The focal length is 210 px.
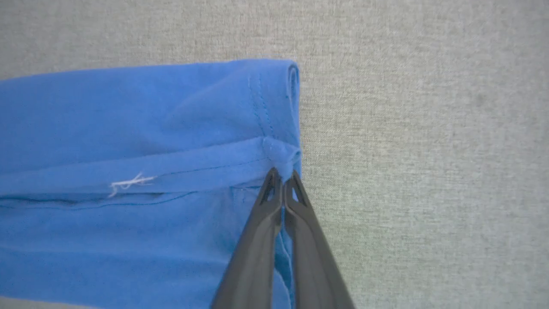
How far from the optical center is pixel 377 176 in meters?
0.12

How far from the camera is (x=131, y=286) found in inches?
4.43

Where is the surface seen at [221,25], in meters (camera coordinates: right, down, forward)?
(-0.031, -0.074, 0.121)

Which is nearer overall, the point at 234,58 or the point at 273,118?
the point at 273,118

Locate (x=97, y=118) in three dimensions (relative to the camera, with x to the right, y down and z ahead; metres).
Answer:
(-0.098, -0.019, 0.113)

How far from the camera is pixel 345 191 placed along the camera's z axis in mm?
116

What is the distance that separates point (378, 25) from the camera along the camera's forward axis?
0.382ft

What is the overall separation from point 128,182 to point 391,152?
0.14m

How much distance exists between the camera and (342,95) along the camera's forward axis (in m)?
0.12

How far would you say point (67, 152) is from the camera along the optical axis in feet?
0.38

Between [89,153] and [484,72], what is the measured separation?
225mm

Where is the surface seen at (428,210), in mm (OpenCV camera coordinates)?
(84, 31, 114)

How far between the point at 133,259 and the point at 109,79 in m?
0.10

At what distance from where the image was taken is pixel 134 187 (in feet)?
0.35

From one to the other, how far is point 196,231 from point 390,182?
0.11m

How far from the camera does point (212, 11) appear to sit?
122 millimetres

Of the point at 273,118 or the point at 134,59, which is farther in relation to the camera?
the point at 134,59

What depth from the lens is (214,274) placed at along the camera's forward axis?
0.358ft

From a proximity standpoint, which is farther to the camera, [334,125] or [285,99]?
[334,125]

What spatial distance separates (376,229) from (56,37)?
0.762ft

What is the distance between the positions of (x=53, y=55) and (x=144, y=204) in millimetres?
119
